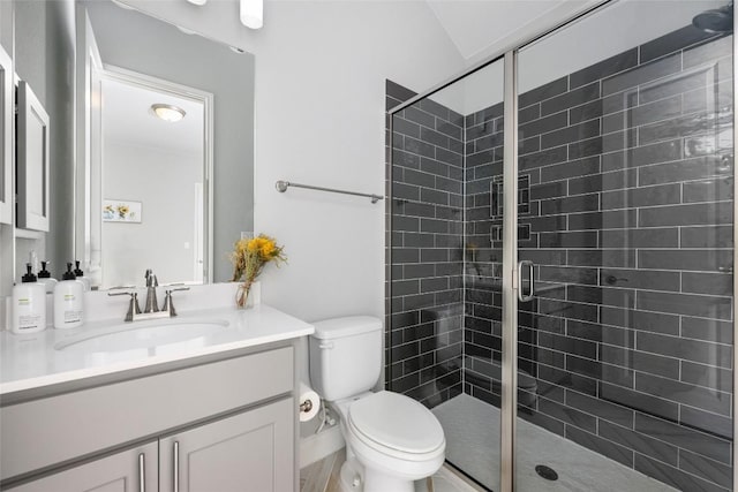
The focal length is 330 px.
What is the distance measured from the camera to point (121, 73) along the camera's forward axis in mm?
1245

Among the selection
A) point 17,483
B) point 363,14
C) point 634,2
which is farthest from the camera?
point 363,14

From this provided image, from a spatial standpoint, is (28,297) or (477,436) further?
(477,436)

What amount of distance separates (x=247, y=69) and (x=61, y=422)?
56.4 inches

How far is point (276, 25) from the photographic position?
1.59 metres

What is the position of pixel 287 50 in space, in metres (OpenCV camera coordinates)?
(-0.40, -0.97, 1.63)

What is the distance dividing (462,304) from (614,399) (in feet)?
2.88

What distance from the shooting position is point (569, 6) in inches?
79.6

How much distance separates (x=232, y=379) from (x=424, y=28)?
8.06ft

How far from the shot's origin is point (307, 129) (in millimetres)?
1696

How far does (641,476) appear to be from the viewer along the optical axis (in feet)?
5.12

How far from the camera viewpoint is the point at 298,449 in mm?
1082

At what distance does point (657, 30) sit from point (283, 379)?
7.14 ft

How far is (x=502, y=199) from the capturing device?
158cm

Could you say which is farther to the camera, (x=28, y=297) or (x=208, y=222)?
(x=208, y=222)

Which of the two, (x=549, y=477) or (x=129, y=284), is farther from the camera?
(x=549, y=477)

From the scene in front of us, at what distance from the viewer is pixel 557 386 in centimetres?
182

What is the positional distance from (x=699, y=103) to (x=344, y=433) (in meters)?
2.08

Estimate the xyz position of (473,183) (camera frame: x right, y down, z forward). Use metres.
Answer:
(0.62, -0.37, 1.97)

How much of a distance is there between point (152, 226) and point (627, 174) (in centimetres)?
217

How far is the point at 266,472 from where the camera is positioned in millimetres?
1011

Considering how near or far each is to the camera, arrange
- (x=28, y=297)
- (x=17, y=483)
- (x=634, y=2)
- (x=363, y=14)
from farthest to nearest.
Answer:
(x=363, y=14) > (x=634, y=2) > (x=28, y=297) > (x=17, y=483)

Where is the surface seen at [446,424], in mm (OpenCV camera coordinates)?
(465, 1067, 1974)
